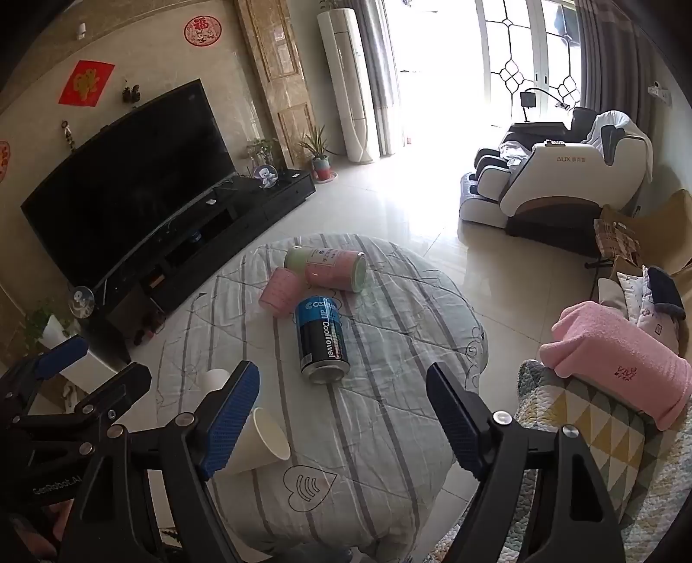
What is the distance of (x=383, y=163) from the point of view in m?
2.46

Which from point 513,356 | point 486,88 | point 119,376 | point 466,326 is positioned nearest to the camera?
point 119,376

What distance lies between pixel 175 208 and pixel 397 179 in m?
1.81

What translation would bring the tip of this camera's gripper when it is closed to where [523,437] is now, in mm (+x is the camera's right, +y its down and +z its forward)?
(57, 8, -68)

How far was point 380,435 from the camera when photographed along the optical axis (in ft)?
0.97

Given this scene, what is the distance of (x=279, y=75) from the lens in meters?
1.61

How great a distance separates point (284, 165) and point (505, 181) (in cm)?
179.0

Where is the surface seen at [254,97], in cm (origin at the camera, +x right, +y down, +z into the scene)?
(-72.0, -165.3, 167.8)

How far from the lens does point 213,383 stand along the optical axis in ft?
1.06

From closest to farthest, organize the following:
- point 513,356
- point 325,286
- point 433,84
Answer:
point 325,286 → point 513,356 → point 433,84

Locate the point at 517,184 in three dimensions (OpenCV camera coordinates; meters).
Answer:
(0.992, -0.631, 1.166)

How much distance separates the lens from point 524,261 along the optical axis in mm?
1330

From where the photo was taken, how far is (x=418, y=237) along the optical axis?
5.288 ft

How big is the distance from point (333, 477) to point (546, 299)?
1.43 metres

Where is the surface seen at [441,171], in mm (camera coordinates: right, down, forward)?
(934, -1166, 2174)

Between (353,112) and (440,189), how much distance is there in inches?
45.39

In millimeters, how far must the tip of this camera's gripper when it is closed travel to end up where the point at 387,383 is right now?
233

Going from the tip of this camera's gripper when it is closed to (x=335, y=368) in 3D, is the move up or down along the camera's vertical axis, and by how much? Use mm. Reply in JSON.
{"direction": "down", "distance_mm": 54}

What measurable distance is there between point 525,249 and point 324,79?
7.829ft

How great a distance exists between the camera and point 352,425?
31.1 centimetres

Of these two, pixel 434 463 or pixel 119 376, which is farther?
pixel 434 463

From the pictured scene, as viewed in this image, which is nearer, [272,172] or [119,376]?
[119,376]

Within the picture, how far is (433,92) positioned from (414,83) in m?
0.25

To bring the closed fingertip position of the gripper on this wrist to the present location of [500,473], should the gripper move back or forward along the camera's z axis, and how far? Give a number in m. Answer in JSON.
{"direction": "back", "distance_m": 0.078}

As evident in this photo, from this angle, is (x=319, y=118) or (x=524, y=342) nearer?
(x=524, y=342)

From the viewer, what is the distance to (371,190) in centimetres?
210.3

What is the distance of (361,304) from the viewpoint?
0.44 metres
